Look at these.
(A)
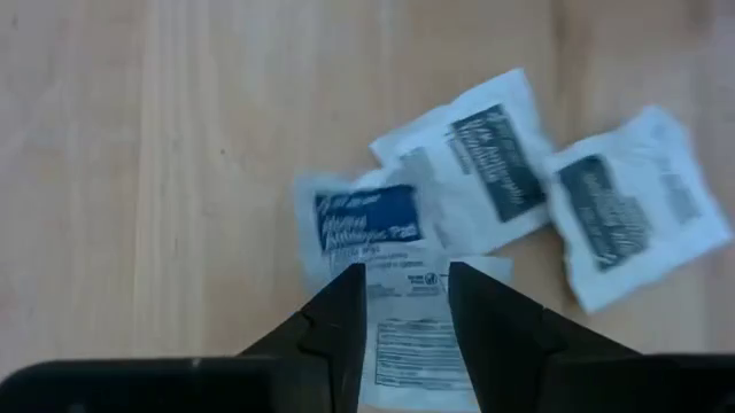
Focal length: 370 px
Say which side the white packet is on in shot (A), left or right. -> Right.
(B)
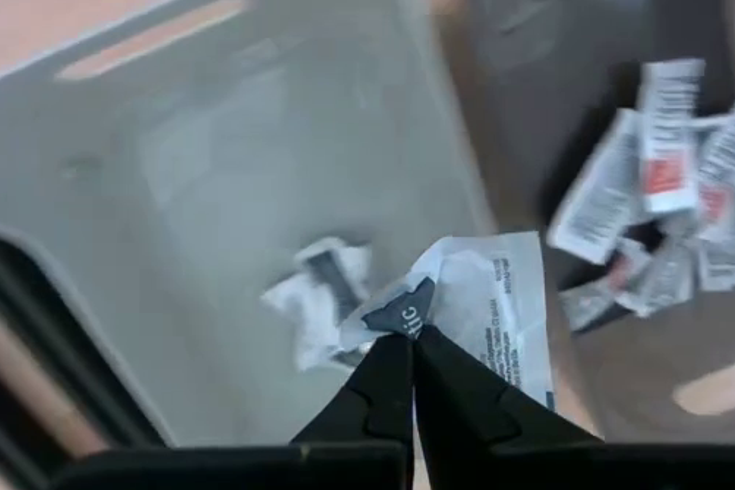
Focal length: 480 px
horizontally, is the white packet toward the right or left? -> Right.
